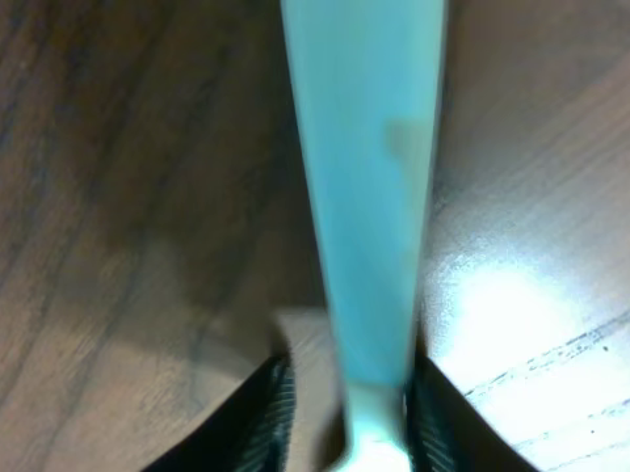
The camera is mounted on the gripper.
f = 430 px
Depth reading at the point at (x=126, y=418)?
[A] 6.5cm
[B] 10.5cm
[B] 10.5cm
Guess how far the point at (x=399, y=405) is from the lens.
[A] 9.2cm
[B] 4.2cm
[A] 9.2cm
Please report the distance between the lens and the point at (x=4, y=405).
[A] 10.5cm
[B] 5.0cm
[A] 10.5cm
Measure the straight-line distance from the point at (x=226, y=33) to the point at (x=4, y=405).
[A] 16.9cm
[B] 10.1cm
[C] 3.6cm
[D] 6.1cm
[B] 10.1cm
How far into the scene is the point at (x=226, y=33), counting from the camera?
[A] 6.4cm
[B] 2.0cm
[C] 2.9cm
[D] 4.3cm
[A] 6.4cm
Guess how far the point at (x=546, y=361) is from the lens.
[A] 8.8cm
[B] 15.1cm
[C] 5.2cm
[A] 8.8cm
How far does the camera sit from the point at (x=450, y=270)?
[A] 8.0cm
[B] 5.1cm
[A] 8.0cm
